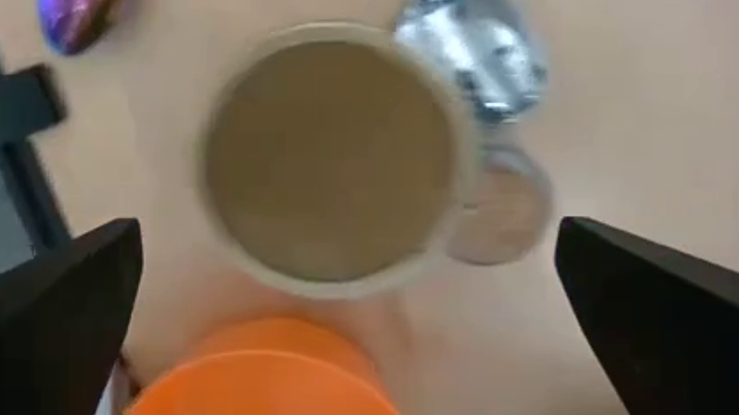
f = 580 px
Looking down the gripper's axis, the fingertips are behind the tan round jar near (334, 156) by 1 cm.
